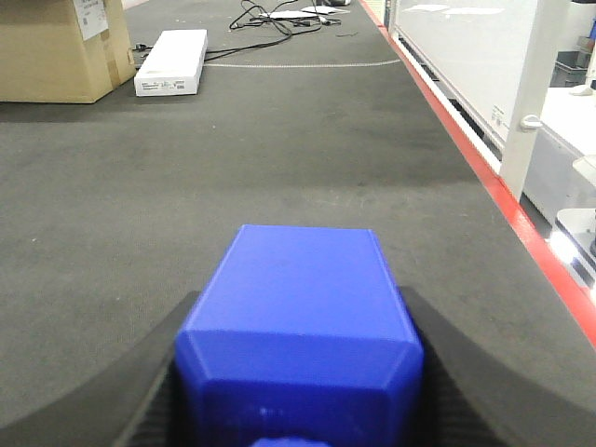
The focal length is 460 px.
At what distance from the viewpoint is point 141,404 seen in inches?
2.86

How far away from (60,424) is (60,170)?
0.784 meters

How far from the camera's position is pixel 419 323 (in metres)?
0.098

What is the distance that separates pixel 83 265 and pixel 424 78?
952 mm

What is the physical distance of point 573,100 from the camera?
1997 mm

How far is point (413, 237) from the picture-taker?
22.83 inches

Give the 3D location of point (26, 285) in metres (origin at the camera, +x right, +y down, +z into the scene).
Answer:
(-0.300, 0.086, 0.514)

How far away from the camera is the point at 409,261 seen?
0.538m

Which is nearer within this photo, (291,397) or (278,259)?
(291,397)

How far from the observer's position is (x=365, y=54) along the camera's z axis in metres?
1.410

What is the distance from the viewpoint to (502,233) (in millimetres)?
582

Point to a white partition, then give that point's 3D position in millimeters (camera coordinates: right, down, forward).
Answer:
(467, 47), at (342, -325, 936)

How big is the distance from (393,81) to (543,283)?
2.565 feet

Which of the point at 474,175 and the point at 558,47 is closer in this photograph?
the point at 558,47

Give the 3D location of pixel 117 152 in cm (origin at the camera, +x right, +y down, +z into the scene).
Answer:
(-32.0, -9.9, 82.4)

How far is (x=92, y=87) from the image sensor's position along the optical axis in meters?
1.044

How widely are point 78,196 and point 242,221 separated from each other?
0.261 meters

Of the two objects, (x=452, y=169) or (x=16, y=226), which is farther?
(x=452, y=169)
